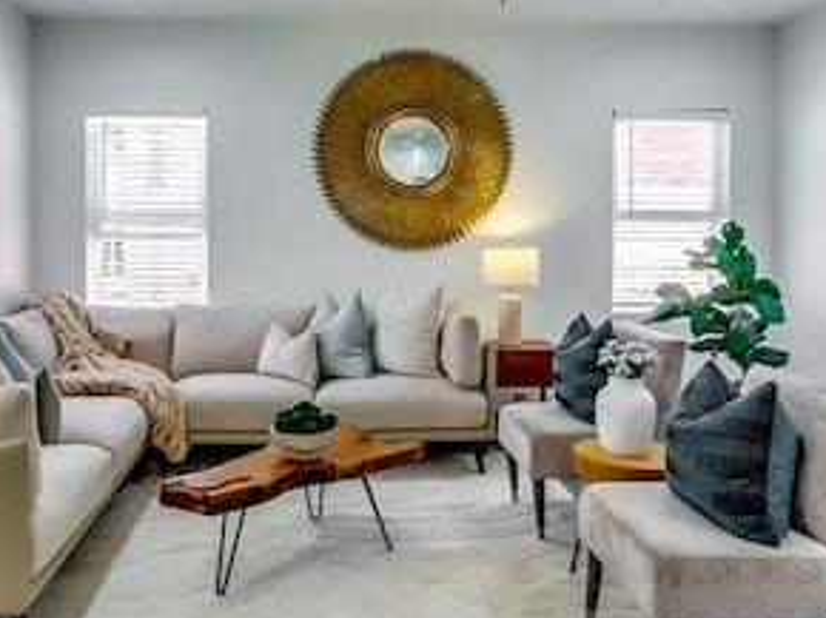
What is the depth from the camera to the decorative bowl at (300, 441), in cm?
330.1
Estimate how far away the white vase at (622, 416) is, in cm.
305.9
